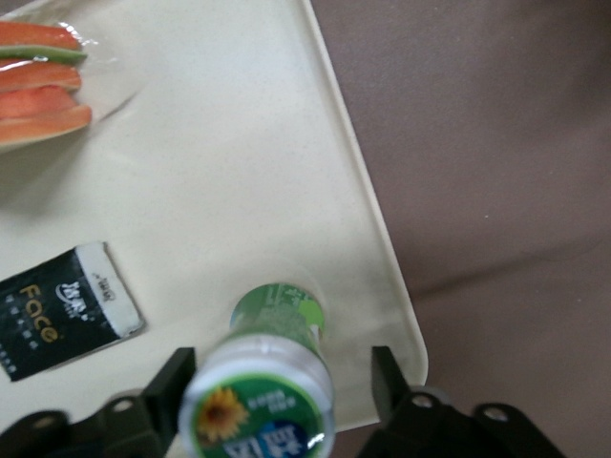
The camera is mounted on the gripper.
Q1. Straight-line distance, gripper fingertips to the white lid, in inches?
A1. 1.5 inches

